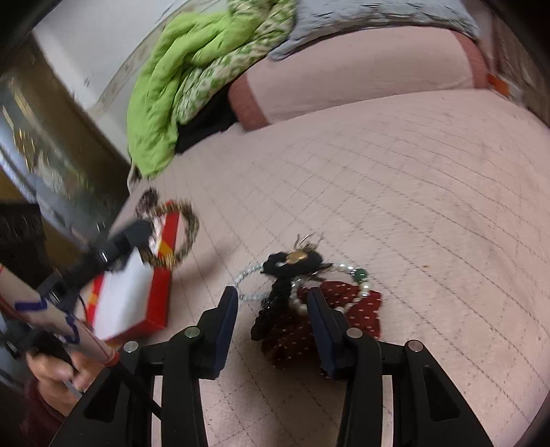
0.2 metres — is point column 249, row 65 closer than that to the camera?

No.

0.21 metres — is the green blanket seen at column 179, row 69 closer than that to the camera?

No.

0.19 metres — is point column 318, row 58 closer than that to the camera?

No.

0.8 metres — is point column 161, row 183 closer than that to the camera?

Yes.

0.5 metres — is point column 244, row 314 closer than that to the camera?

Yes.

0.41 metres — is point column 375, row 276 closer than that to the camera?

Yes.

